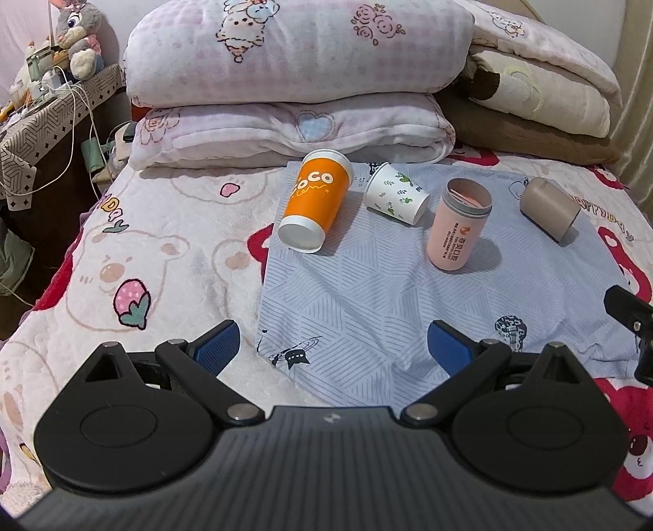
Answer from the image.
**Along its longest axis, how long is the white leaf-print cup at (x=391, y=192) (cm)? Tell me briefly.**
Tip to tip, the white leaf-print cup at (x=391, y=192) measures about 8.9 cm.

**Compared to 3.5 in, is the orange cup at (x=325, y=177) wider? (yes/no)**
No

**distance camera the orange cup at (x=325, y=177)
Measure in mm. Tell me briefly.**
In camera coordinates, the orange cup at (x=325, y=177) has a depth of 409 mm.

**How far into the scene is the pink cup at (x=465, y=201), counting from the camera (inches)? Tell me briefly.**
The depth of the pink cup at (x=465, y=201) is 12.8 in.

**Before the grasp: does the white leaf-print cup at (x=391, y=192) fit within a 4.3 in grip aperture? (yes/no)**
Yes

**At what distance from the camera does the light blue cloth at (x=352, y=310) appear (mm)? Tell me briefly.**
Along the camera's viewing axis, the light blue cloth at (x=352, y=310) is 350 mm out.

